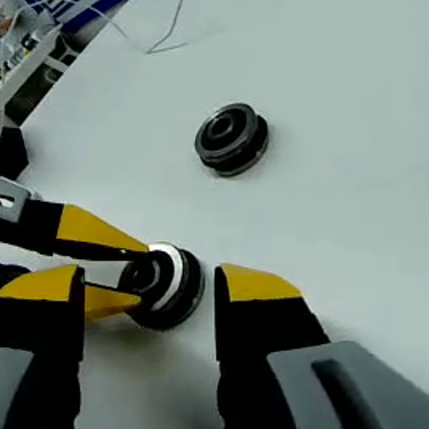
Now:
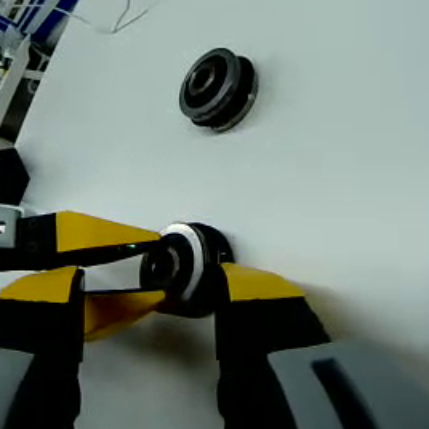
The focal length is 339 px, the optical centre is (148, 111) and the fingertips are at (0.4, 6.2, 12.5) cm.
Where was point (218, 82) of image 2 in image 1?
[235, 133]
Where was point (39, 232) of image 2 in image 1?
[43, 216]
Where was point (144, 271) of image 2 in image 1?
[126, 275]
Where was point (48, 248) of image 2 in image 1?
[48, 233]
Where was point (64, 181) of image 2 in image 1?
[65, 175]
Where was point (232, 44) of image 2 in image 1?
[253, 102]
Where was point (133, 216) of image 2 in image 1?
[129, 227]
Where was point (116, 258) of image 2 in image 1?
[105, 258]
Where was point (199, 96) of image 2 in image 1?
[214, 141]
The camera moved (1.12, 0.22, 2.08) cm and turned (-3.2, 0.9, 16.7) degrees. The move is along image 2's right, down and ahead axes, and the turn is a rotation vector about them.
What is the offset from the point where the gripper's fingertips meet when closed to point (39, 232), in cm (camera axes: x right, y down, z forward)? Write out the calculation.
In image 1: (43, 216)
Lens distortion: too large to triangulate
Depth ≈ 14.2 cm
Right of the camera ≈ -5.0 cm
Down from the camera ≈ 5.6 cm
Offset = (right, down, depth) − fingertips = (-5.0, 5.6, 14.2) − (0.4, 6.2, 12.5) = (-5.4, -0.6, 1.7) cm
Between the fingers? no
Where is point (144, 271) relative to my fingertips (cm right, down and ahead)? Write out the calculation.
In image 1: (126, 275)
Lens distortion: too large to triangulate
Depth ≈ 13.8 cm
Right of the camera ≈ -0.2 cm
Down from the camera ≈ 7.1 cm
Offset = (right, down, depth) − fingertips = (-0.2, 7.1, 13.8) − (0.4, 6.2, 12.5) = (-0.6, 0.9, 1.3) cm
Between the fingers? maybe
